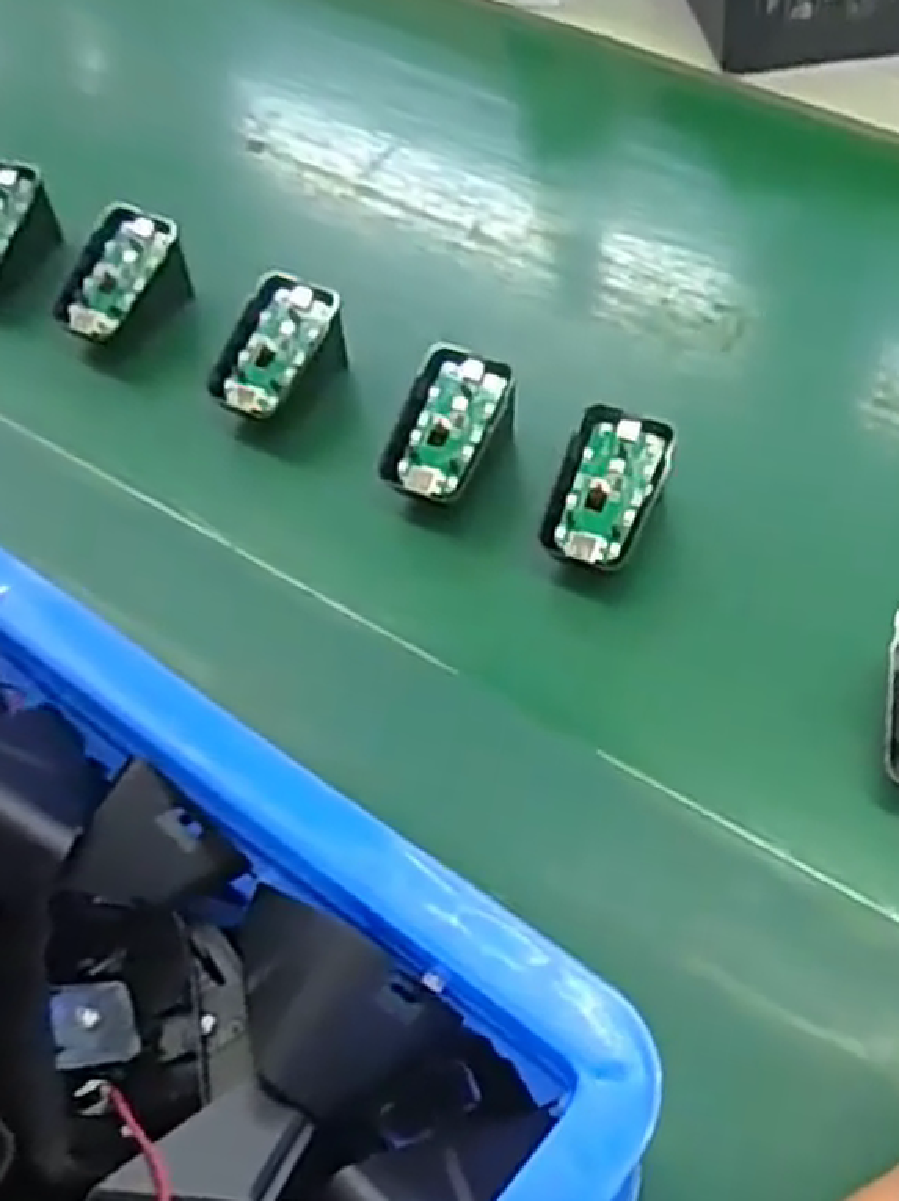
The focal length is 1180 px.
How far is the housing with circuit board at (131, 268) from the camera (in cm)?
58.8
